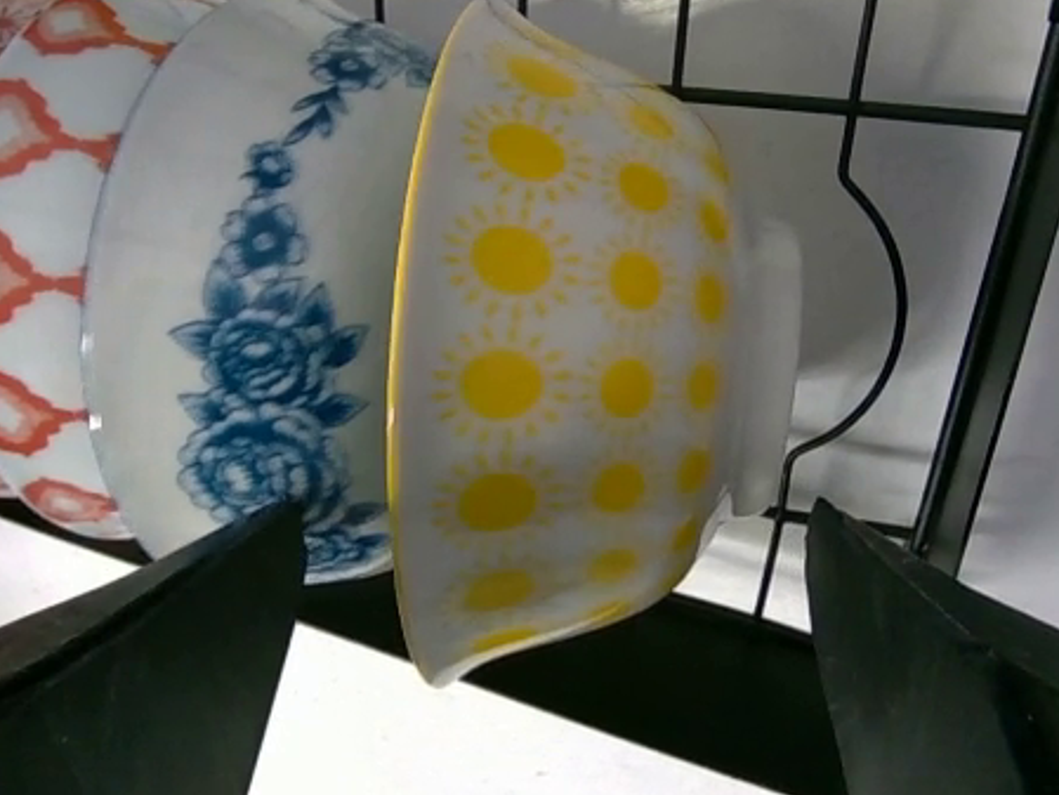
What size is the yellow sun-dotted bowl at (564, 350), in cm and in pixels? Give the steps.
Real size ≈ 8.9 cm
Edge pixels: (578, 629), (611, 64)
Size in pixels = √((611 - 578)² + (629 - 64)²) = 566 px
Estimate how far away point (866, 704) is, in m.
0.115
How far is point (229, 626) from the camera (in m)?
0.120
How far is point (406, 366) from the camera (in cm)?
11.8
